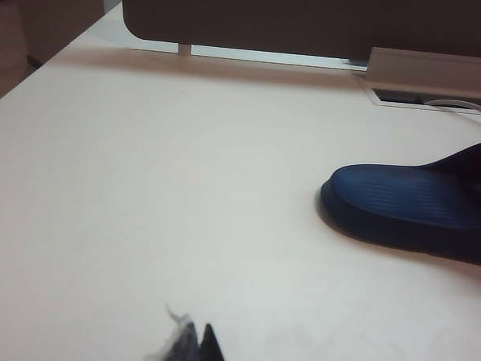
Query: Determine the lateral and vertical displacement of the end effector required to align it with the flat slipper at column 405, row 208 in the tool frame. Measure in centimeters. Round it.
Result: It's 15 cm right and 8 cm down.
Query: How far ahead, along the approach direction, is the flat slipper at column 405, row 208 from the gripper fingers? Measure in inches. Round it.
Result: 8 in more.
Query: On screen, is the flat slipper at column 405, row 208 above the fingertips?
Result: Yes.
